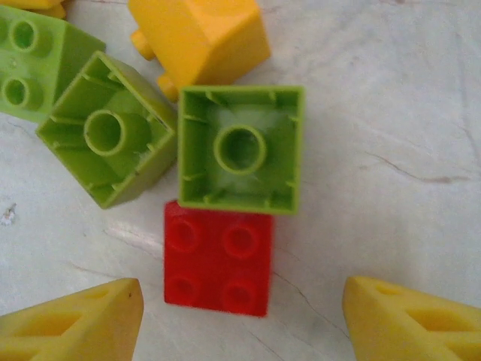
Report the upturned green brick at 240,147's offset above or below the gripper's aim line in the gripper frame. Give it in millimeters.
Move 44mm up.
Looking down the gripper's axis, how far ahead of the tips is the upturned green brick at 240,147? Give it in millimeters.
About 11mm.
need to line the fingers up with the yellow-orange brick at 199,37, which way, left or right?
Left, as far as I can tell.
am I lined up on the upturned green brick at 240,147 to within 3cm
No
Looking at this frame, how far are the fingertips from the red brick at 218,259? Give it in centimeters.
I estimate 1.8cm.
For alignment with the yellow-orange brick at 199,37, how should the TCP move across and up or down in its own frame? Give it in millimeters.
The gripper should go 10mm left and 72mm up.
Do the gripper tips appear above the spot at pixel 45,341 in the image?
Yes.
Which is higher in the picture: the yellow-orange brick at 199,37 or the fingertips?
The yellow-orange brick at 199,37 is higher in the picture.
